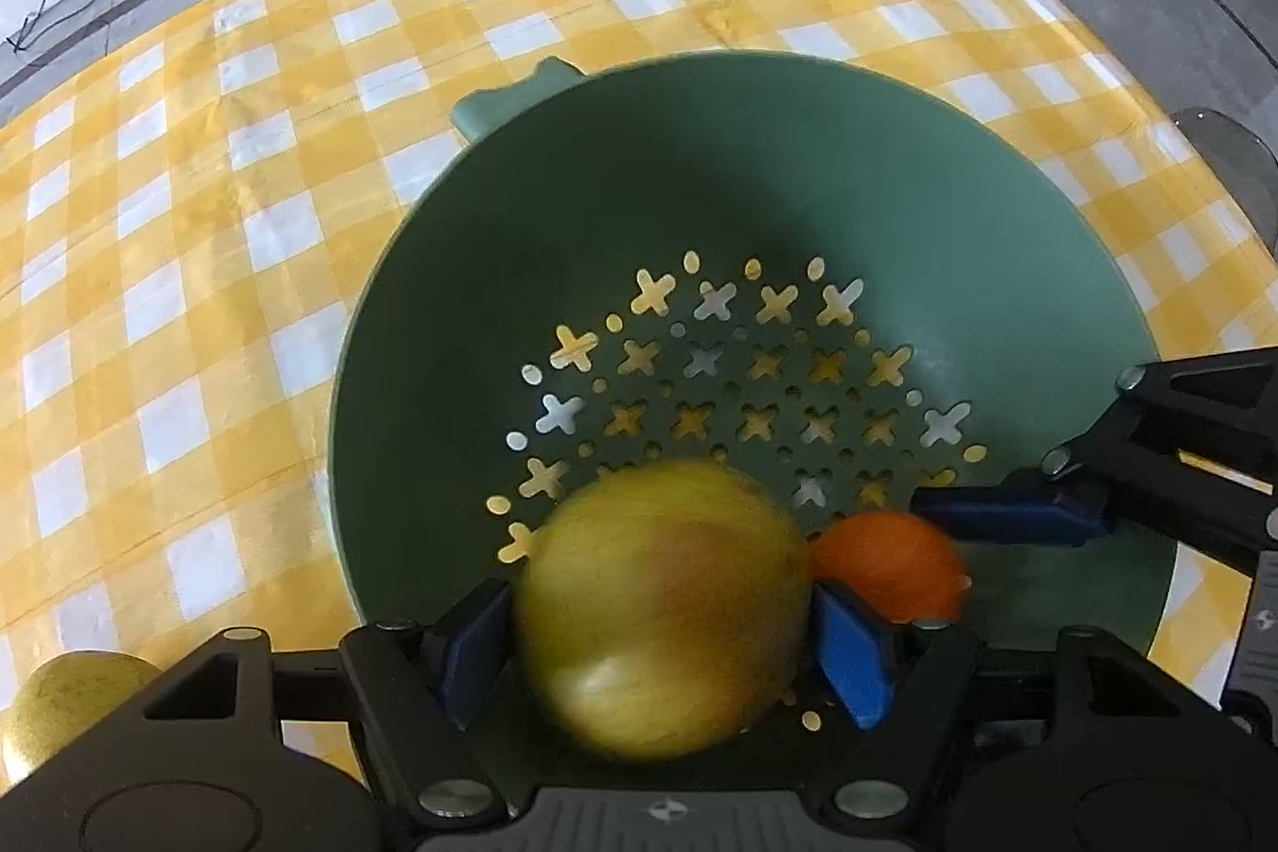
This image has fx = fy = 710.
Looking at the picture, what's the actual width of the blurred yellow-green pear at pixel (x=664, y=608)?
5.6 centimetres
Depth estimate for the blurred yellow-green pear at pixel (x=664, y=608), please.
11.5 centimetres
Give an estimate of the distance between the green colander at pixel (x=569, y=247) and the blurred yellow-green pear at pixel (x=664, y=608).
11.9 centimetres
